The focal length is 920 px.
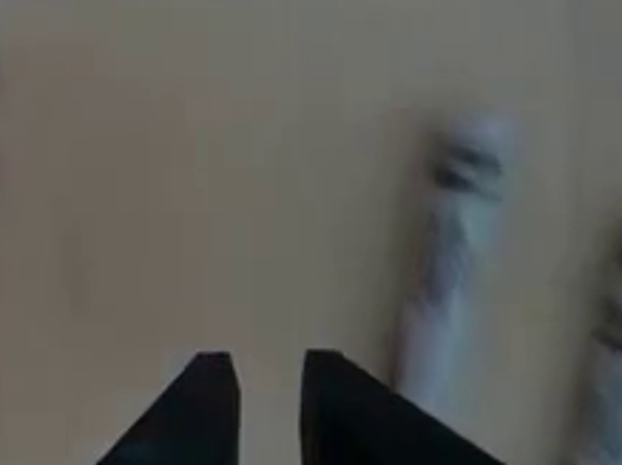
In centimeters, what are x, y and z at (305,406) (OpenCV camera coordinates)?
(-0.1, 1.8, 9.7)

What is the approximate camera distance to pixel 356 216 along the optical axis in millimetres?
140

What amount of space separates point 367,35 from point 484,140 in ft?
0.077

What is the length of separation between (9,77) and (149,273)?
0.035m

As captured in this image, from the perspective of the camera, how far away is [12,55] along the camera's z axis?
127 mm

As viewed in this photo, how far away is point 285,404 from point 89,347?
0.102 ft

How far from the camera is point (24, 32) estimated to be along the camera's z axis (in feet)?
0.416

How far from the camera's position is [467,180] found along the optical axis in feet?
0.464

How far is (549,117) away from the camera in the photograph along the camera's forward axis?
142mm

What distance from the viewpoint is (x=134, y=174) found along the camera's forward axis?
0.133 metres

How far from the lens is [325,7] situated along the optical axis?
134 mm

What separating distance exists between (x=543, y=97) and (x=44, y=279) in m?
0.078

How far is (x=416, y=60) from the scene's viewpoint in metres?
0.137

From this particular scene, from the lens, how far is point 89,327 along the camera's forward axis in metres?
0.135

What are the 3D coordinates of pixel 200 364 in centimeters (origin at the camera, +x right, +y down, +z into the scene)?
(-1.2, 1.4, 10.0)

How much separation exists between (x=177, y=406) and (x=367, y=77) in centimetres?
6.7

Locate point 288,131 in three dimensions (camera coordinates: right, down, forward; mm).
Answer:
(-4, -15, 136)

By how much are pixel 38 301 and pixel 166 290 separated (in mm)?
19
